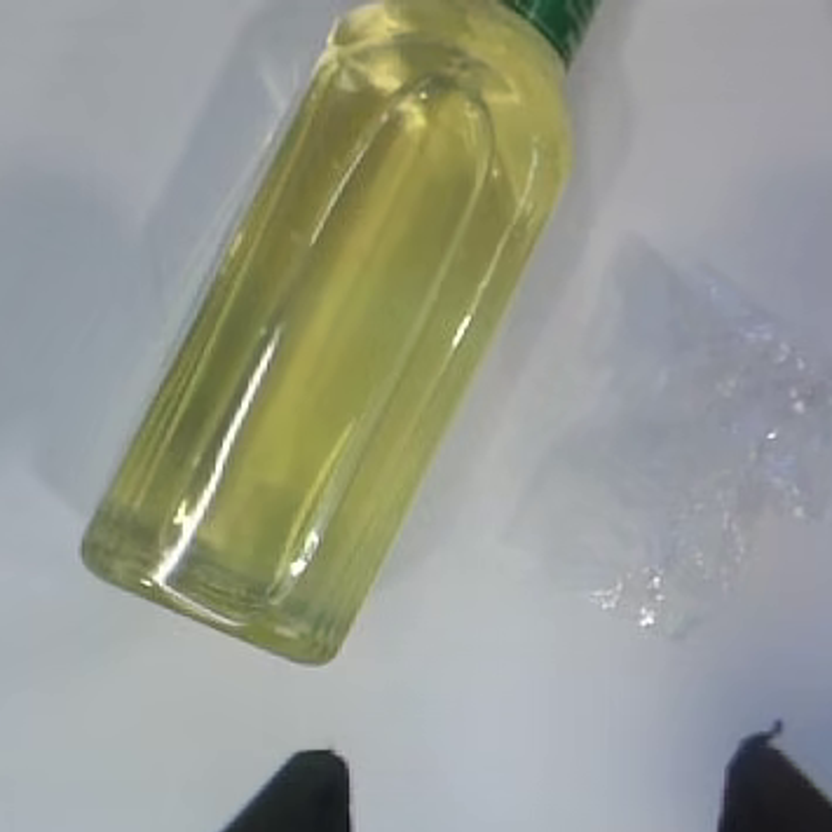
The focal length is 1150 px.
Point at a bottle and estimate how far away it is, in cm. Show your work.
Position in the image: (378, 251)
Endpoints: (233, 232), (481, 354)
Span in pixels = sqrt((481 - 233)**2 + (354 - 232)**2) = 276 px
Actual span ~ 5.8 cm
Distance = focal length * actual span / span in pixels = 1150 * 5.8 / 276 = 24.2 cm
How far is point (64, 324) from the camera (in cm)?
28.1
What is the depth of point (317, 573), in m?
0.248
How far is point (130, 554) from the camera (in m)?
0.238
